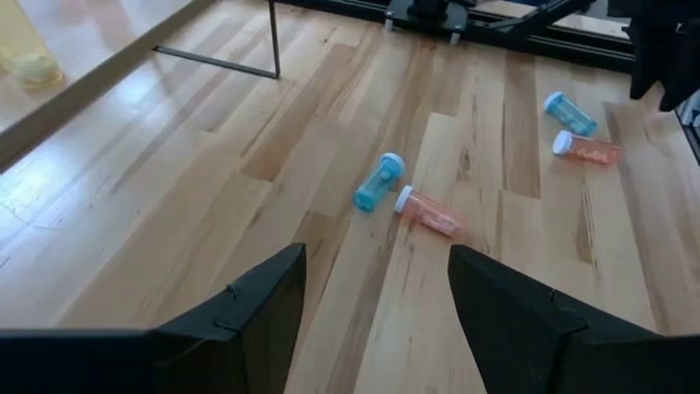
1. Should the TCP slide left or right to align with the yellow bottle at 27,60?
left
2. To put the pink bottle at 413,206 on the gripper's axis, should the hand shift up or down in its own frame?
down
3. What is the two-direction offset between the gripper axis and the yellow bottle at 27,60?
19.0 cm to the left, 6.1 cm up
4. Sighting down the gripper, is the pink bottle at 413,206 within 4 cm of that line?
no
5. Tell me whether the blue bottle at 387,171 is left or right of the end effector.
right
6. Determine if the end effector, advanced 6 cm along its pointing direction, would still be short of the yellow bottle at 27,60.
yes
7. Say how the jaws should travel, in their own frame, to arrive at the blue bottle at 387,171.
2.4 cm to the right, 3.8 cm down, 24.5 cm forward
